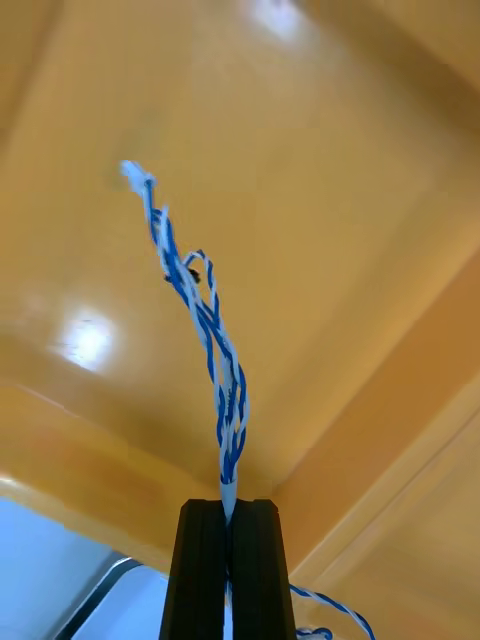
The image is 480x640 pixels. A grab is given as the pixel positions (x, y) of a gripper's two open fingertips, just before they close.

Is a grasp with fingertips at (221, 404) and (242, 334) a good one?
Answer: No

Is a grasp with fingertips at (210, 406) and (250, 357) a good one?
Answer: No

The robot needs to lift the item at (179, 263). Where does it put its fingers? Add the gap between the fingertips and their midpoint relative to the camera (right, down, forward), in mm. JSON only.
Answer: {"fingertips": [[205, 342], [256, 397]], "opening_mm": 36, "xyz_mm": [0, 23, 179]}

